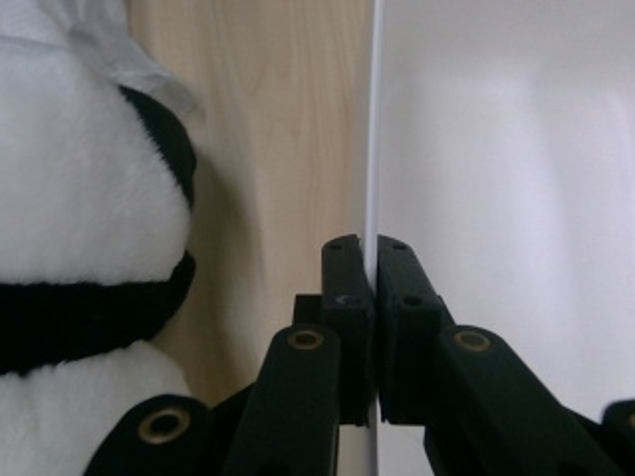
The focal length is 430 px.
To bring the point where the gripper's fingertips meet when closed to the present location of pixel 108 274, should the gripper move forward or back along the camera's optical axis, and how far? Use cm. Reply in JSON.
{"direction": "forward", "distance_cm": 3.0}

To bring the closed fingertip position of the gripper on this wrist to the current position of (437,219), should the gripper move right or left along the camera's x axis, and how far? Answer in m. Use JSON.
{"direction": "right", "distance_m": 0.056}

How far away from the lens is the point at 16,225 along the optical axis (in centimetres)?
12.2

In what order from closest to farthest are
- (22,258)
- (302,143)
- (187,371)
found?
(22,258)
(187,371)
(302,143)

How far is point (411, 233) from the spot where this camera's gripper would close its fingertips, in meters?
0.13

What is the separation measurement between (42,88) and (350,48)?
0.577 feet

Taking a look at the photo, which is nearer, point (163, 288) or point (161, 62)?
point (163, 288)

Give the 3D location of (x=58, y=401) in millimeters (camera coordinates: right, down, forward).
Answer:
(-81, 51, 134)

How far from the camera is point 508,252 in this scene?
23.4cm

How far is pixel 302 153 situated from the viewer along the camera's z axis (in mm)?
244

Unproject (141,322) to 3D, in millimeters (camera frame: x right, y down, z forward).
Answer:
(-65, 31, 161)

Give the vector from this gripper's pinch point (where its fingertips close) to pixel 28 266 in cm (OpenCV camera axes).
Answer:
(-9.4, 0.2, 1.3)

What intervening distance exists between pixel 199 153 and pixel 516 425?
0.22m

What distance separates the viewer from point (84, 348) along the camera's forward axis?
0.14 metres

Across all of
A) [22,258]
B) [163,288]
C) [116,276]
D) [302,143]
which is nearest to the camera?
[22,258]

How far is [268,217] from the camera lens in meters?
0.24

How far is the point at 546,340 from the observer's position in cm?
22.6

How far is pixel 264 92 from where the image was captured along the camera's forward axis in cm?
24.9

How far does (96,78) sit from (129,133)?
0.83 inches

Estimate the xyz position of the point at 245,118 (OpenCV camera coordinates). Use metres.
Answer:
(-0.041, -0.068, 0.246)

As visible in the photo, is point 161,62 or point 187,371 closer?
point 187,371

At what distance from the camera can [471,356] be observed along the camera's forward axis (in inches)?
2.56

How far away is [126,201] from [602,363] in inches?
9.50

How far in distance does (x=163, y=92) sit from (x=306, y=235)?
11.4cm

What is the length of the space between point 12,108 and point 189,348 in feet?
0.46

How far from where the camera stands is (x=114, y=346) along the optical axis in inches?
6.00

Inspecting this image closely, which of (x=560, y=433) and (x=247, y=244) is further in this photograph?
(x=247, y=244)
